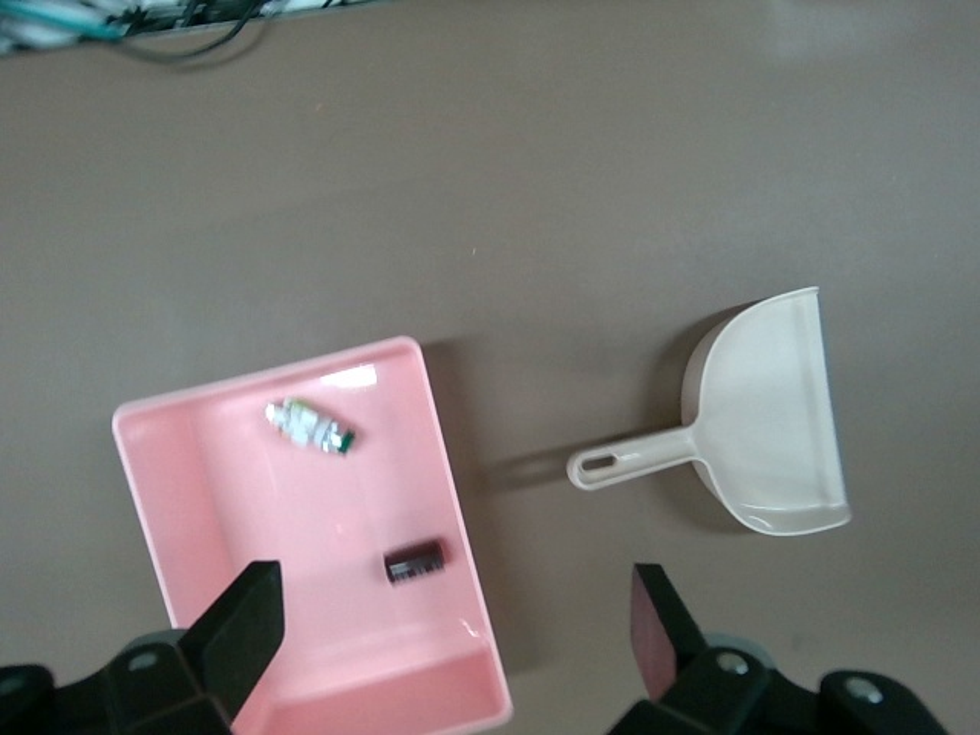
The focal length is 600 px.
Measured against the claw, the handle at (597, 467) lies right.
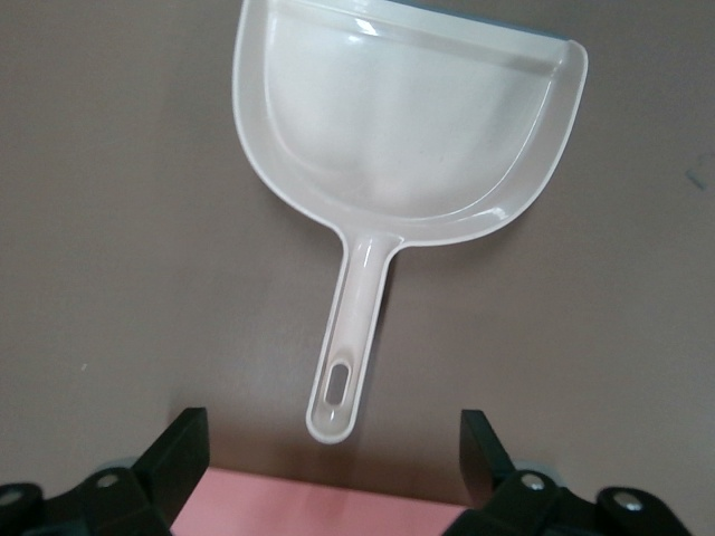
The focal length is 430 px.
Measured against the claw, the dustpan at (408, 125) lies right.
